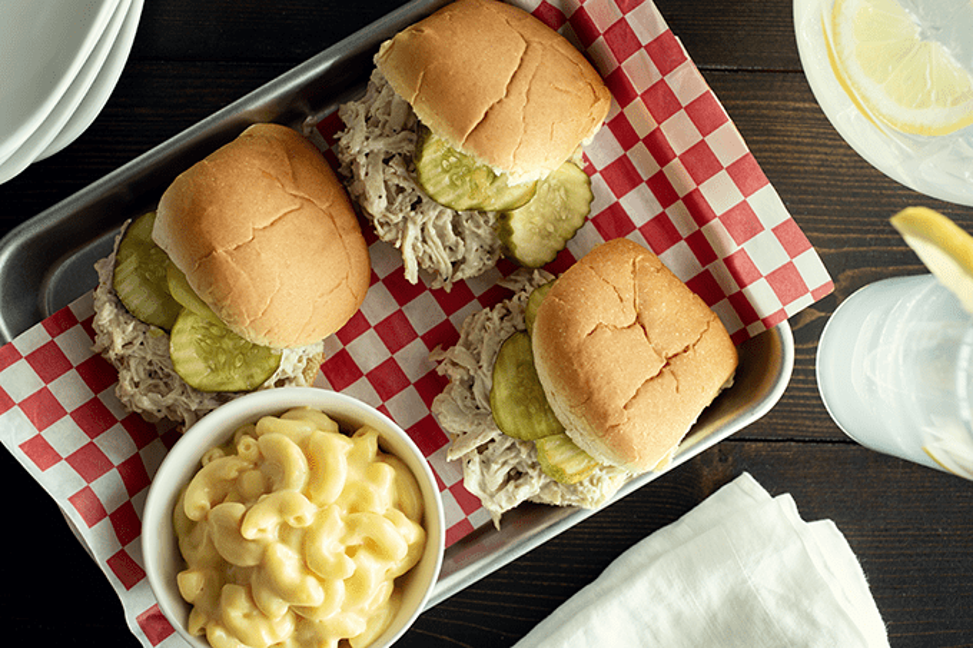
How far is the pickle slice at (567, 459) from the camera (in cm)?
56.1
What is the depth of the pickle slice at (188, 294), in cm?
54.0
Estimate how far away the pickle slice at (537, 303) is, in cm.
56.6
